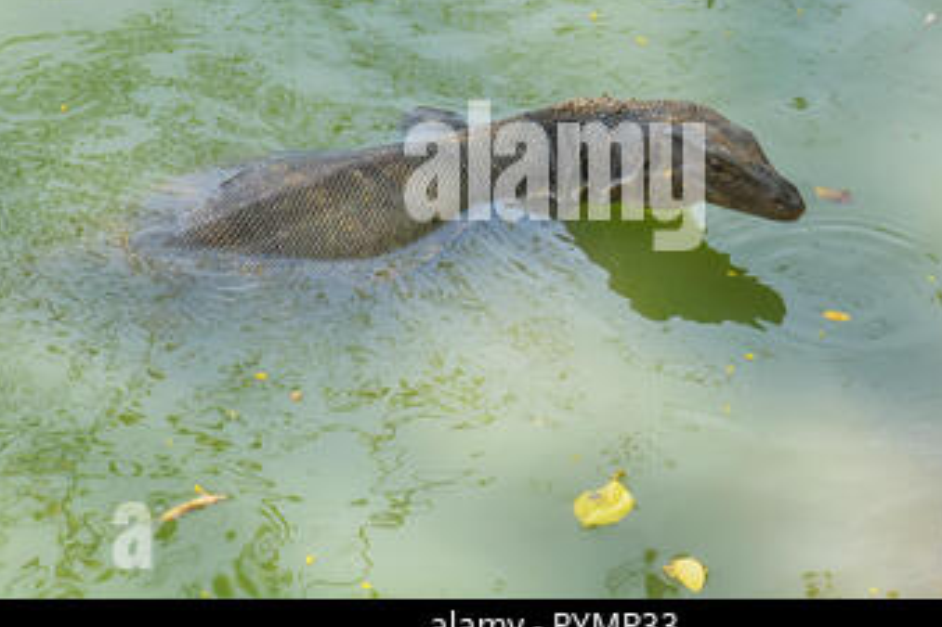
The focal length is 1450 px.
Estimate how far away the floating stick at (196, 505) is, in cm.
491.2
